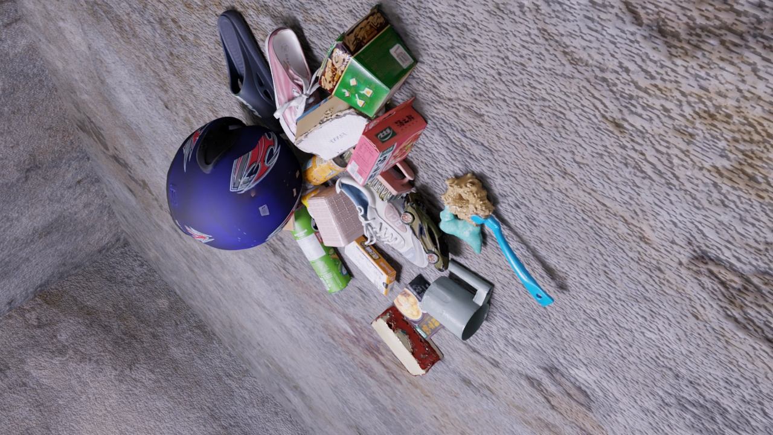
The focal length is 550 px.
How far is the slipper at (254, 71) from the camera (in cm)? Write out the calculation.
Edge pixels: (241, 14), (263, 123)
True size parallel to the image plane ≈ 23.4 cm
Apparent size = √((263 - 241)² + (123 - 14)²) = 111 px
Distance = focal length × true size / apparent size = 550 × 23.4 / 111 = 115.9 cm
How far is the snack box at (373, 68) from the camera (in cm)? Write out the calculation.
Edge pixels: (385, 16), (322, 87)
True size parallel to the image plane ≈ 14.4 cm
Apparent size = √((385 - 322)² + (87 - 16)²) = 95 px
Distance = focal length × true size / apparent size = 550 × 14.4 / 95 = 83.4 cm
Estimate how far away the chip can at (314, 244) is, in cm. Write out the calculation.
Edge pixels: (294, 212), (342, 289)
True size parallel to the image plane ≈ 22.5 cm
Apparent size = √((342 - 294)² + (289 - 212)²) = 91 px
Distance = focal length × true size / apparent size = 550 × 22.5 / 91 = 136.0 cm
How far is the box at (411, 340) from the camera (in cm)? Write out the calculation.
Edge pixels: (383, 312), (430, 369)
True size parallel to the image plane ≈ 17.3 cm
Apparent size = √((430 - 383)² + (369 - 312)²) = 74 px
Distance = focal length × true size / apparent size = 550 × 17.3 / 74 = 128.6 cm
